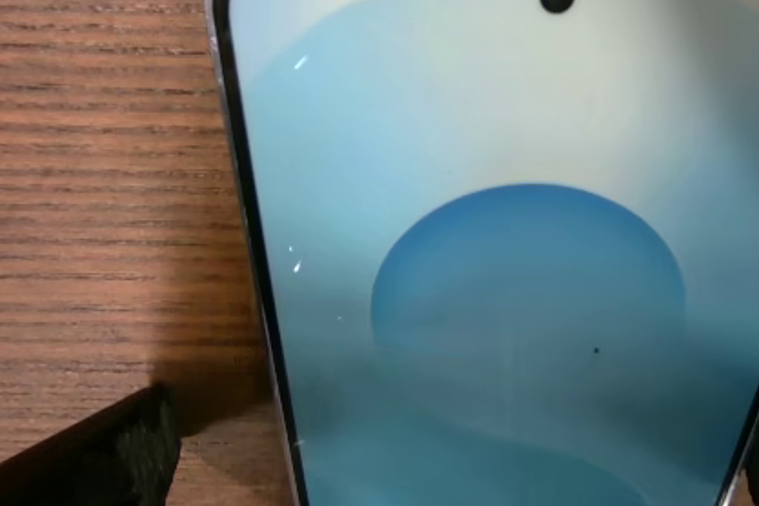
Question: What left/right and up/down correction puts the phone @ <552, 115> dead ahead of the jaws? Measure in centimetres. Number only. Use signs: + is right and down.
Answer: +1.0, -5.3

